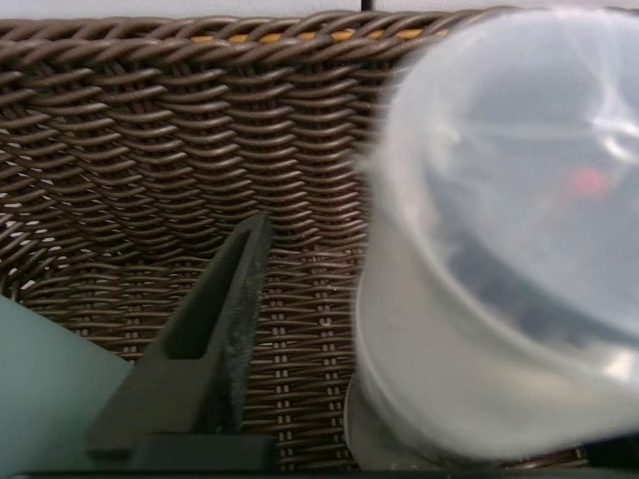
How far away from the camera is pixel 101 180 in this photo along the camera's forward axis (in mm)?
171

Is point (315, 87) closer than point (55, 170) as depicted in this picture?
Yes

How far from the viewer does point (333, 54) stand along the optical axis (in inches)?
5.21

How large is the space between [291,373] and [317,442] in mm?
29

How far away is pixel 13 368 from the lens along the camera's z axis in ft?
0.254

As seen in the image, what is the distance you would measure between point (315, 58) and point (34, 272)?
16.0cm

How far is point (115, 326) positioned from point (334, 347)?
9.5 cm

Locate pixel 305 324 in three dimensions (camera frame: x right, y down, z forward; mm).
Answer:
(-6, 38, 190)

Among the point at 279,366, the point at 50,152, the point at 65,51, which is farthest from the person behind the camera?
the point at 279,366

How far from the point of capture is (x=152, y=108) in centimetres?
14.7

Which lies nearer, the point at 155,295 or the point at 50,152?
the point at 50,152

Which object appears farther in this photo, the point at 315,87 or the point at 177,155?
the point at 177,155

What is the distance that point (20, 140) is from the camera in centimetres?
15.5

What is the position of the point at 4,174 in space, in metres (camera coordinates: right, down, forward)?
(-0.114, -0.024, 0.166)

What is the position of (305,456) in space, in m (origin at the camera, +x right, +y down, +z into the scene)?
(-0.005, 0.083, 0.165)

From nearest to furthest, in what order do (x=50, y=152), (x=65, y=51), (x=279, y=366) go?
(x=65, y=51) < (x=50, y=152) < (x=279, y=366)

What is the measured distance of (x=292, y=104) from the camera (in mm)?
147

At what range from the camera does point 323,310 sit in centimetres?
19.3

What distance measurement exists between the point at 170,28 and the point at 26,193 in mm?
92

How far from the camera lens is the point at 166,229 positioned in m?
0.194

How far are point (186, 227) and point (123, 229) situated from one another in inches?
1.04

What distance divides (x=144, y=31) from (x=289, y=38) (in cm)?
4.4

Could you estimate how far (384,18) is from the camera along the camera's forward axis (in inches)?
5.16
